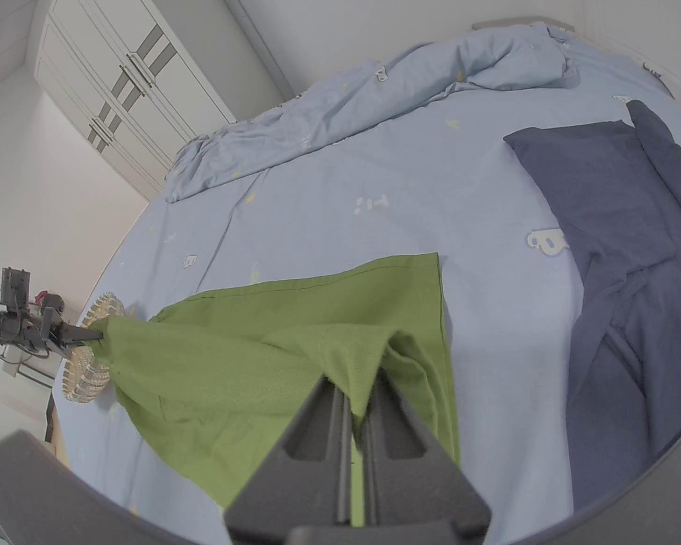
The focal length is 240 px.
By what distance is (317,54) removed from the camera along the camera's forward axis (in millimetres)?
1043

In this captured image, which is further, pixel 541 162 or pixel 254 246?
pixel 254 246

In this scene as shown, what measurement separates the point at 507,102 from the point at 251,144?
0.628 meters

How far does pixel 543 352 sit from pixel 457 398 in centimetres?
7.9

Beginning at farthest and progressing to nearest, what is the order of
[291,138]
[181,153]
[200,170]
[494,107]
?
[181,153] > [200,170] > [291,138] > [494,107]

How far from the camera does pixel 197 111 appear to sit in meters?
0.989

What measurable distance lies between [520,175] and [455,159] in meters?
0.096

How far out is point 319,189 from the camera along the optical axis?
399mm

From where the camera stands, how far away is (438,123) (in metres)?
0.364

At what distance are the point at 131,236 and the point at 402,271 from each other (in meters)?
1.225

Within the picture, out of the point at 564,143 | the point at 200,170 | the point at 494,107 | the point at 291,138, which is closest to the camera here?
the point at 564,143

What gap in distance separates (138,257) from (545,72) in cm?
119.6

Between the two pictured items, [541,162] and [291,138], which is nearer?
[541,162]

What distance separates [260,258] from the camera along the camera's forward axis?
0.365 m

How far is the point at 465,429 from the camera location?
6.10 inches

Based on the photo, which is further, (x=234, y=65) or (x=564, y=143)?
(x=234, y=65)

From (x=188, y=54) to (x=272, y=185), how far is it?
3.195 ft

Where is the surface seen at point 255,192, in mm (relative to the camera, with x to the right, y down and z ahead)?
(-190, -174, 503)

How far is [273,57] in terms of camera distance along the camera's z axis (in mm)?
1083

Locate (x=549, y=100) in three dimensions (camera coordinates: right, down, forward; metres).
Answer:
(0.375, -0.296, 0.274)

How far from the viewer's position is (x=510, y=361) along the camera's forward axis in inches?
6.44

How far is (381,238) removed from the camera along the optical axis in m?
0.286

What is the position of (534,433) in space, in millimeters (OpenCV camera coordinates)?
(138, 123, 129)
